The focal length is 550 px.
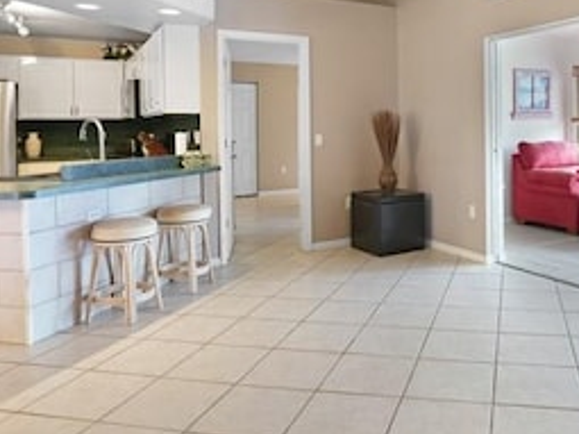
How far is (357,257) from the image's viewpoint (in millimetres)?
5217

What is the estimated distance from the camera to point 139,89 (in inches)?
253

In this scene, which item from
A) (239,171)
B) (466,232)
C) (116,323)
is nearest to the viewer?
(116,323)

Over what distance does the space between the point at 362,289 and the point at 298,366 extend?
1337mm

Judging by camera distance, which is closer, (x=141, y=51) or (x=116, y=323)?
(x=116, y=323)

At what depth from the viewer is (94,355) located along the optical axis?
3.45 m

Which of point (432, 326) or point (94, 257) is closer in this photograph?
point (432, 326)

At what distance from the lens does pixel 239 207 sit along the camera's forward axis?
8.48m

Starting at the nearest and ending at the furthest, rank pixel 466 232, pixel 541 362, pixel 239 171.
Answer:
pixel 541 362 → pixel 466 232 → pixel 239 171

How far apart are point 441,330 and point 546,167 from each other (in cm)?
388

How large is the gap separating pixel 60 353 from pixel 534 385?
2548mm

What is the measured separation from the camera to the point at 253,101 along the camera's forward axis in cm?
919

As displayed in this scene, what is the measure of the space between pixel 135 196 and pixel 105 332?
3.50 feet

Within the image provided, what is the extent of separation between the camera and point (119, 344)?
3.60 metres

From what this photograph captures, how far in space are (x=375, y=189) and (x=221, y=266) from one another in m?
1.73

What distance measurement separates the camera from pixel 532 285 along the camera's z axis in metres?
3.99

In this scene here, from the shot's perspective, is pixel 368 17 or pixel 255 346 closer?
pixel 255 346

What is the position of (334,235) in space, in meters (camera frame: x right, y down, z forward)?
(0.53, 0.16, 5.74)

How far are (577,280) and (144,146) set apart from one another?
4386mm

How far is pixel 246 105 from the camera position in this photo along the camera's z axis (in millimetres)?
9183

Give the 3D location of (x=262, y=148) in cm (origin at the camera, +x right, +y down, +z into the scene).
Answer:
(-35, -119, 940)

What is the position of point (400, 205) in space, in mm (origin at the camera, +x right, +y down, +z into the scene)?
(1095, -118, 5159)

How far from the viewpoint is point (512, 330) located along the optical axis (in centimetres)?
318
